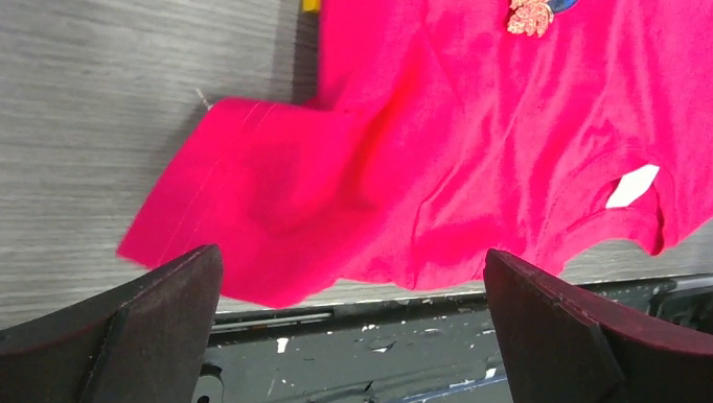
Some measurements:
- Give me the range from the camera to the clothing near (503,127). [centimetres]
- Around 27.5 centimeters
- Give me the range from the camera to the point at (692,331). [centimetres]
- Around 7.9 centimeters
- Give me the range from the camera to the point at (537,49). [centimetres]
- Around 27.9 centimeters
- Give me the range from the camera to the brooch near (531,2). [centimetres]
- Around 26.3 centimeters
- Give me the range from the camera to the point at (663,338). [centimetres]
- Around 7.2 centimeters
